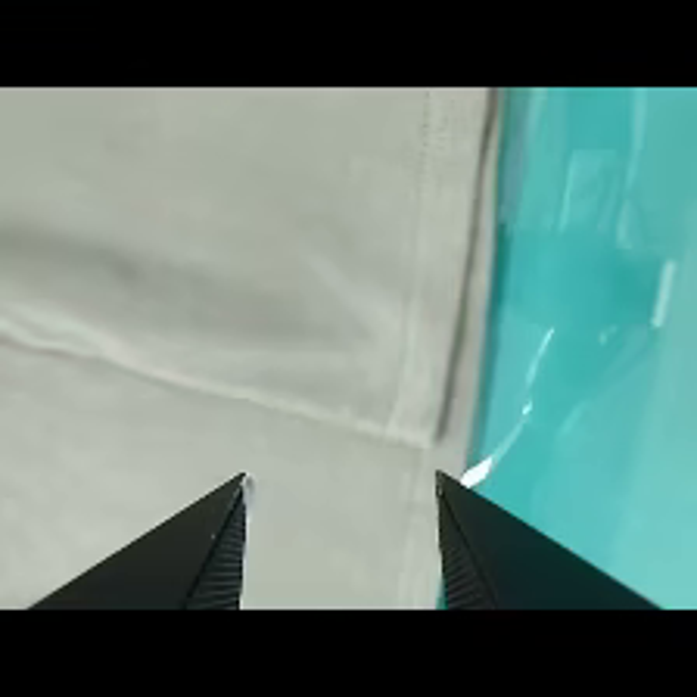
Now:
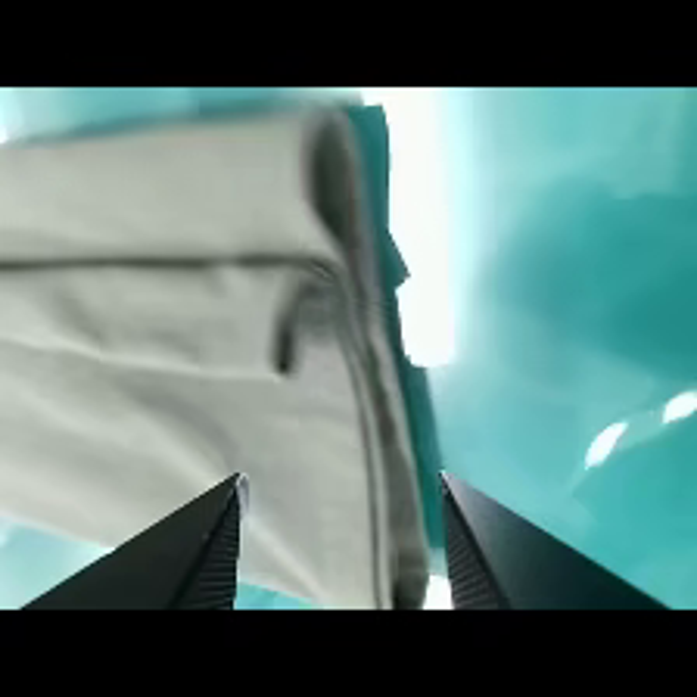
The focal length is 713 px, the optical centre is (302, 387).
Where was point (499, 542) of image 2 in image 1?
on the gripper
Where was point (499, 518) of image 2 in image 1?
on the gripper
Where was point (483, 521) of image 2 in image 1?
on the gripper
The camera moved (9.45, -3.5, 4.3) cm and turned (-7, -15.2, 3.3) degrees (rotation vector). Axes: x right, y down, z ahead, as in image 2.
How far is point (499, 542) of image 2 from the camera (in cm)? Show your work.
Match in image 1: it moves with the camera, so can't triangulate
Depth by eye ≈ 12.7 cm
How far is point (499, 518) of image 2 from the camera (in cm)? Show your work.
Match in image 1: it moves with the camera, so can't triangulate
Depth by eye ≈ 13.8 cm
